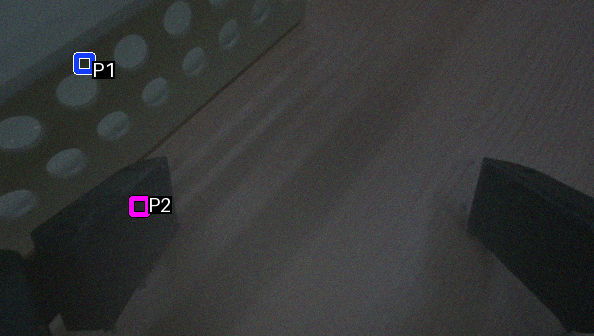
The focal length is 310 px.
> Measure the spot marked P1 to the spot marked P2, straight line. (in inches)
1.3
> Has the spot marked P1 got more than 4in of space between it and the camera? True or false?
false
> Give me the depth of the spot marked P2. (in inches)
2.7
